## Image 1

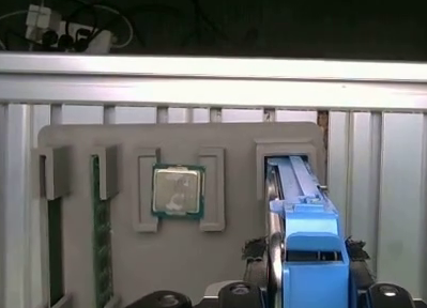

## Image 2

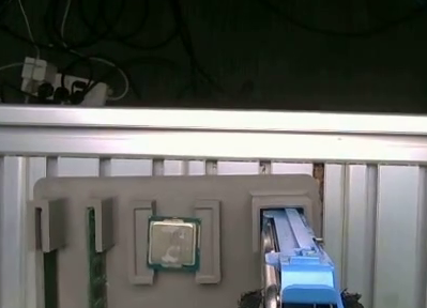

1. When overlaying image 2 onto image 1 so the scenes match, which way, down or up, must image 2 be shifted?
up
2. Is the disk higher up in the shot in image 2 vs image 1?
no
